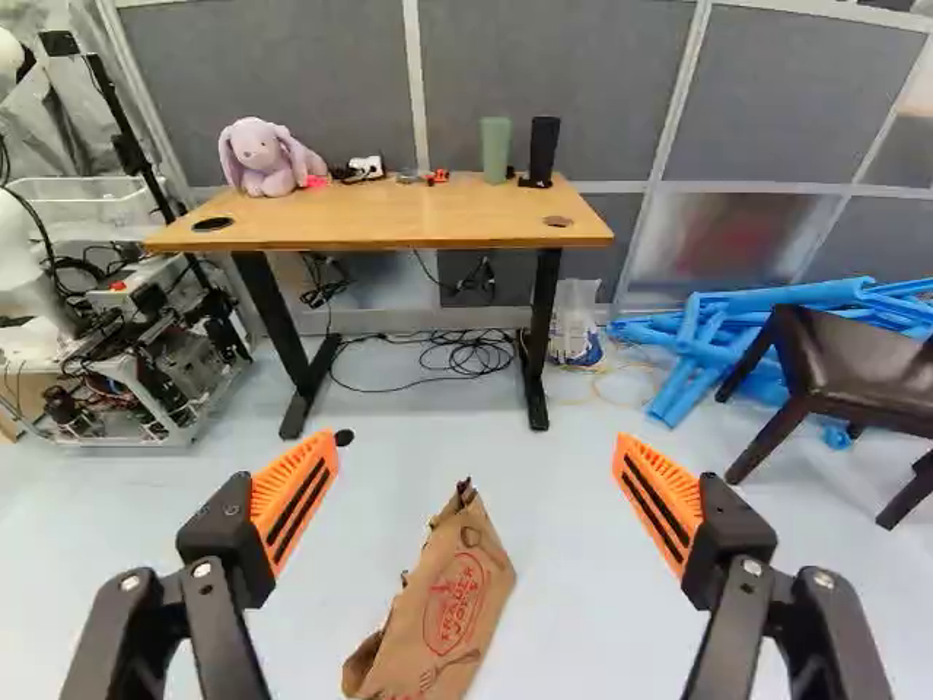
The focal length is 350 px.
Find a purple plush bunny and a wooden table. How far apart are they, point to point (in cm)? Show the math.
Purple plush bunny: pixel (267, 156), depth ~ 93.6 cm
Wooden table: pixel (394, 219), depth ~ 86.8 cm
Gap across the image ~ 41.4 cm
Depth gap = 93.6 - 86.8 = 6.8 cm
Total distance = sqrt(gap across the image**2 + depth gap**2) = sqrt(41.4**2 + 6.8**2) = 42.0 cm
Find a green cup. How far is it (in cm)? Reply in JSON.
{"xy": [497, 148], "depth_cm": 106.8}
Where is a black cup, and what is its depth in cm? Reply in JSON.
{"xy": [541, 148], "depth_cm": 110.7}
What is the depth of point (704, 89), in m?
1.22
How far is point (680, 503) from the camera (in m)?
0.10
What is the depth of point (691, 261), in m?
1.64
